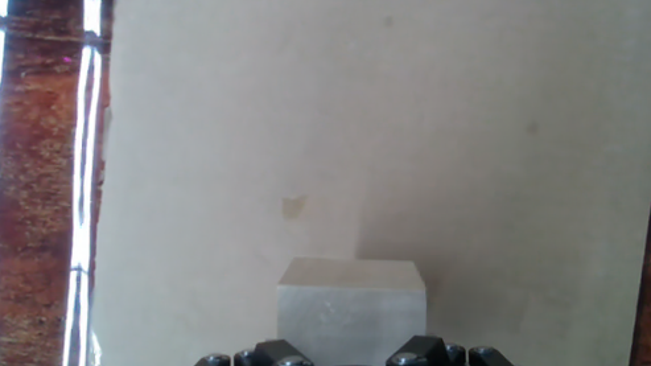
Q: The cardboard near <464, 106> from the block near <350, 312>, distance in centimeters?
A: 16.1 cm
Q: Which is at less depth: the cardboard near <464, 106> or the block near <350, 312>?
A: the block
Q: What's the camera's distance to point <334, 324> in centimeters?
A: 18.3 cm
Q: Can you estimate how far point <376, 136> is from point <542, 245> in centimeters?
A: 10.4 cm
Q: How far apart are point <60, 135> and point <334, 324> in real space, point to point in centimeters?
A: 22.2 cm
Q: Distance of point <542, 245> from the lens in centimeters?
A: 30.9 cm
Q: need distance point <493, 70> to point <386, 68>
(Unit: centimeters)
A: 5.5 cm
